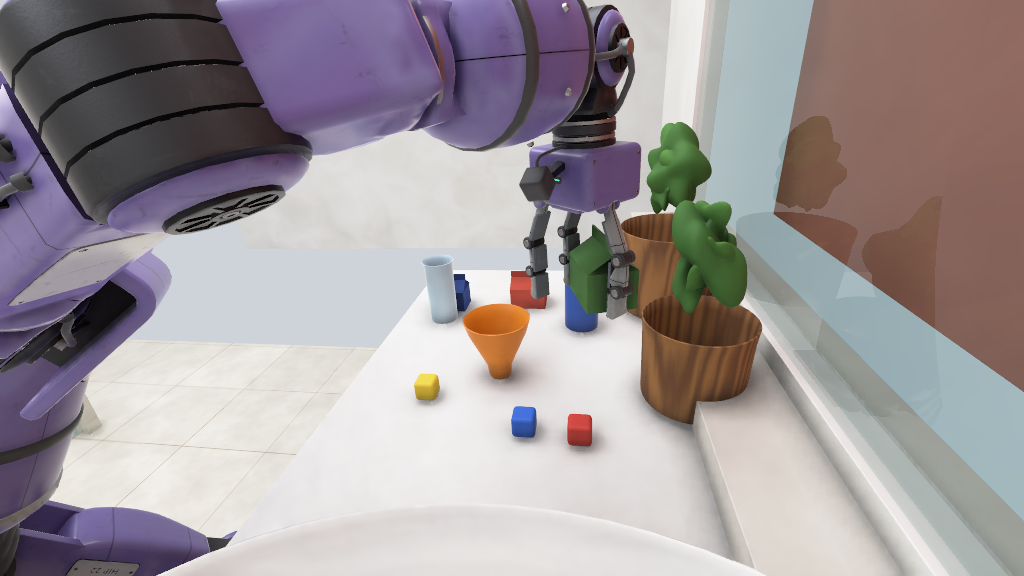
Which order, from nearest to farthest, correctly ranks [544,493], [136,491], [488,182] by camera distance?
1. [544,493]
2. [136,491]
3. [488,182]

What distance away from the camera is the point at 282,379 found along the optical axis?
7.746 ft

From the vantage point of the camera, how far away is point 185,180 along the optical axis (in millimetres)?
179

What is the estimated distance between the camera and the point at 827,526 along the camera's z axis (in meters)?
0.44

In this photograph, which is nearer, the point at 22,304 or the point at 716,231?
the point at 22,304

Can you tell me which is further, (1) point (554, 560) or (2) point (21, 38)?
(1) point (554, 560)

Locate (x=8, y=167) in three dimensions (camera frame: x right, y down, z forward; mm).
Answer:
(-238, -57, 213)

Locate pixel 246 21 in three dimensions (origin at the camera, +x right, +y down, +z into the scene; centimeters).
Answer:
(-11.6, -11.6, 19.6)

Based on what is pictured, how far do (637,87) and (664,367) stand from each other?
3.26m

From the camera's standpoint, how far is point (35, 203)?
0.702 feet

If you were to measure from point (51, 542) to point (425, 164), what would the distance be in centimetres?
348.2

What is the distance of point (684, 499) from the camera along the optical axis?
0.54 meters

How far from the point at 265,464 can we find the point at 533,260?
5.931 ft

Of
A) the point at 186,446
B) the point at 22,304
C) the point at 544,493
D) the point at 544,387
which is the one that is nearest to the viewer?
the point at 22,304

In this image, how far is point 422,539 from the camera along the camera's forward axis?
37.9 cm

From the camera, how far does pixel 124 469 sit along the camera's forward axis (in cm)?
183.5

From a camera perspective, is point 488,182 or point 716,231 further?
point 488,182

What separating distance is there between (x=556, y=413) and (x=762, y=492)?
29.0 centimetres

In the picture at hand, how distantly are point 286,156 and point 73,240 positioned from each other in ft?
0.39

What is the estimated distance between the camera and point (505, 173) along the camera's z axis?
12.410 feet

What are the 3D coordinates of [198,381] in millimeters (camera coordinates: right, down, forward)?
(-1663, 496, 2386)

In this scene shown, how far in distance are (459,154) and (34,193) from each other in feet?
12.23

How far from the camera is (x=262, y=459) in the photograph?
1.84 metres
